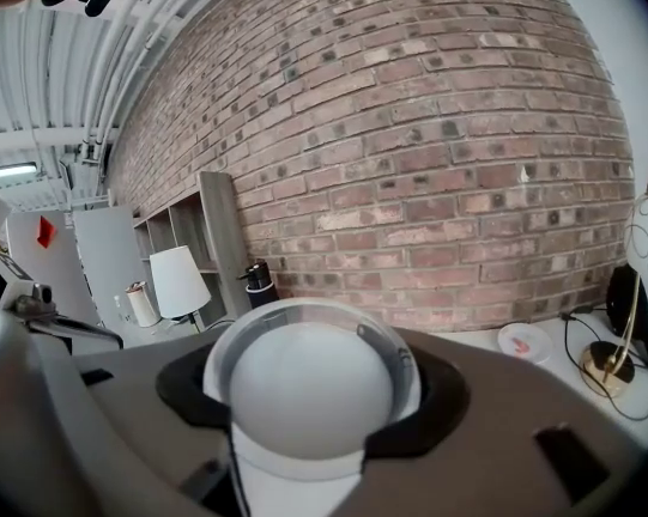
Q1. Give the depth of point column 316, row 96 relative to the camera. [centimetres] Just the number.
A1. 38.0

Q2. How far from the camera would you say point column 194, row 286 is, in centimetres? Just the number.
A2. 42.9

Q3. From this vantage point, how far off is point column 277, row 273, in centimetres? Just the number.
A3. 62.1

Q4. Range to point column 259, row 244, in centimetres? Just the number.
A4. 61.3

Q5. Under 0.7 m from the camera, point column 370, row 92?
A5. Yes

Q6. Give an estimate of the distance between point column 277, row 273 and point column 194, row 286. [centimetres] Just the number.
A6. 27.3

